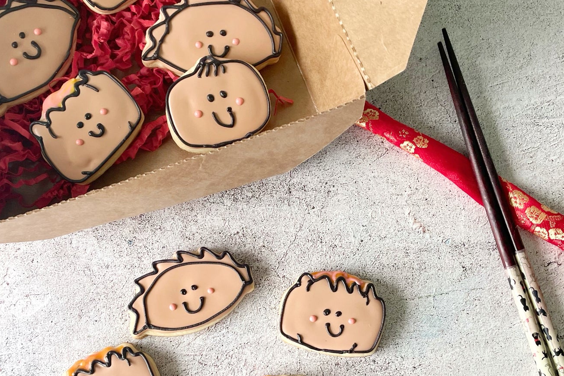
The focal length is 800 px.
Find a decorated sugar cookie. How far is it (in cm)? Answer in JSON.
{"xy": [212, 32], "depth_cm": 44.0}
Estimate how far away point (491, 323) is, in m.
0.468
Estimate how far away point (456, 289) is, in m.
0.469
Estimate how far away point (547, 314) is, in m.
0.452
